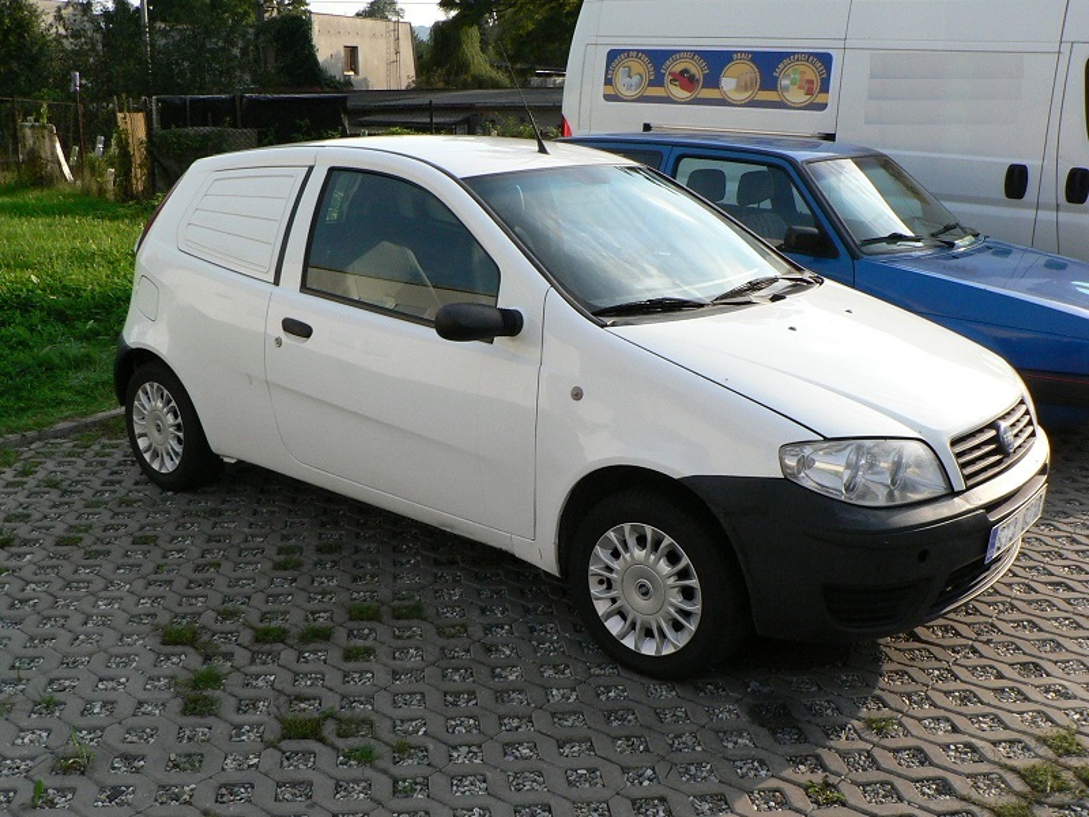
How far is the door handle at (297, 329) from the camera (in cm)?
384.0
